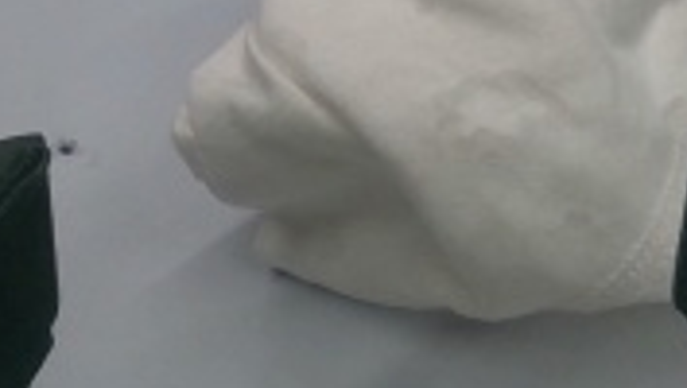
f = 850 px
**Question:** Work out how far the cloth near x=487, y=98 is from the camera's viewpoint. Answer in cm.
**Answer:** 13.1cm

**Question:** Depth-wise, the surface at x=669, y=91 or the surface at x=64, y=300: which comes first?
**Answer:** The surface at x=669, y=91

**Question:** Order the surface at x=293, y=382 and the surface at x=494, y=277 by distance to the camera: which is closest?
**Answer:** The surface at x=494, y=277

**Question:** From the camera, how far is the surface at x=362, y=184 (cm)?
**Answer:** 14.4cm

